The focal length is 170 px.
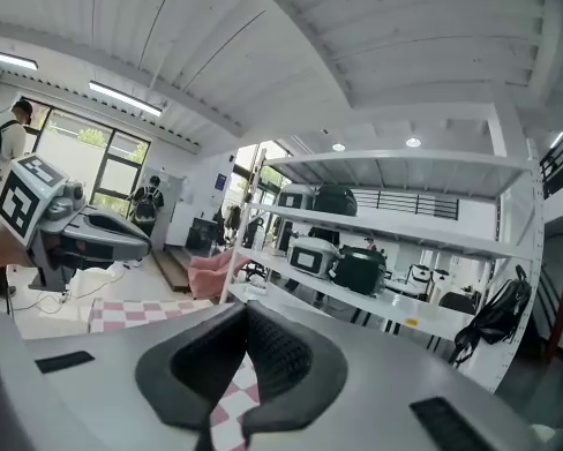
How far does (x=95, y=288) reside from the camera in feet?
4.32

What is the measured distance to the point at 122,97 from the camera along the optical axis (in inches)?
55.77

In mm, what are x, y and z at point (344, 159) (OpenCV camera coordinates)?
(439, -440, 1145)

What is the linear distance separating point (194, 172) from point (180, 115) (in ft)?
5.38

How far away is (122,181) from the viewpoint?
3030 mm

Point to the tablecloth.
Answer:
[232, 401]

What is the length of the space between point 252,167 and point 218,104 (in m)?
3.30

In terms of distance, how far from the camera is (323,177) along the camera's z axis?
1642mm

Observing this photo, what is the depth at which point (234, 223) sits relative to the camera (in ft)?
17.57

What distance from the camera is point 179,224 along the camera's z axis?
12.283 ft

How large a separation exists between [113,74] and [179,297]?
323.5 cm

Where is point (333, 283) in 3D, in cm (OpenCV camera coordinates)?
(33.8, 36.4, 109.5)

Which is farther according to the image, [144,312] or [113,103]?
[113,103]

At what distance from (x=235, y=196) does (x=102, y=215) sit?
17.650ft

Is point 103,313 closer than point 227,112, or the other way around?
point 103,313

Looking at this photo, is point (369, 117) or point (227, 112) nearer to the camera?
point (369, 117)

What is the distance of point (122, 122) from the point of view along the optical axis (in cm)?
261.5

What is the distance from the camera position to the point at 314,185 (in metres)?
1.91
